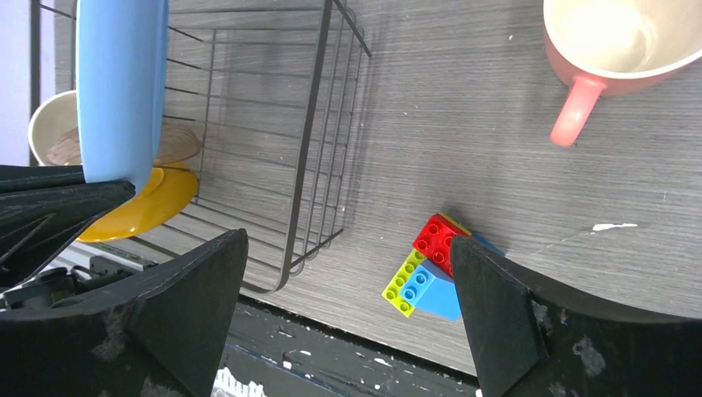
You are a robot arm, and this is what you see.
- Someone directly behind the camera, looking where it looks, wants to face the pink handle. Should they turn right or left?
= right
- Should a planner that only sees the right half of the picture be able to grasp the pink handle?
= yes
